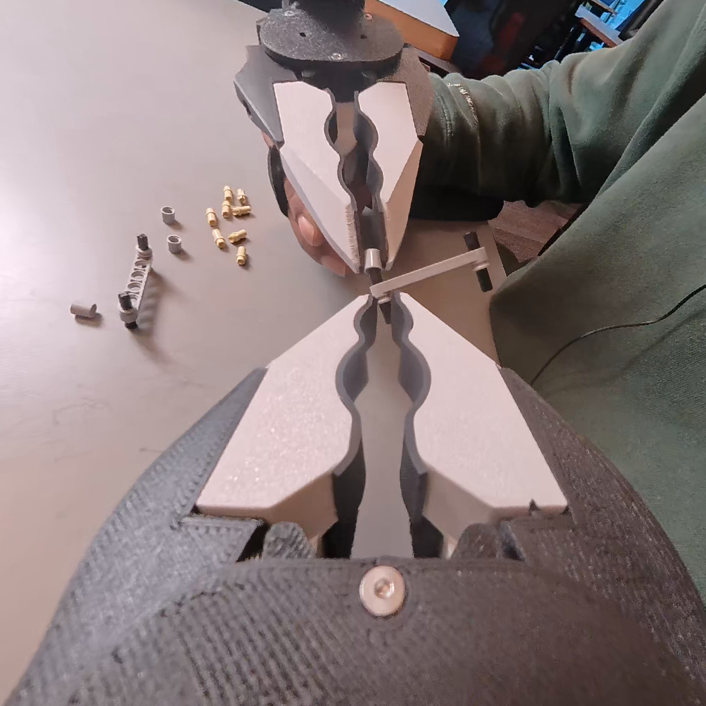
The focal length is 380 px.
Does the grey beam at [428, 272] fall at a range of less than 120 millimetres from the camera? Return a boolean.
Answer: False
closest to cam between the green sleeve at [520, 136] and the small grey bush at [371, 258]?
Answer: The small grey bush, it seems.
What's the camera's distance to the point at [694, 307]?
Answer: 17 centimetres or so.
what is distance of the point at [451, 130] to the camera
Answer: The depth is 30 centimetres.
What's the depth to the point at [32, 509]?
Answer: It's 15 centimetres away.
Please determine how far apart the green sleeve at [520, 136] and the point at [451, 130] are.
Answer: Straight line: 7 centimetres.
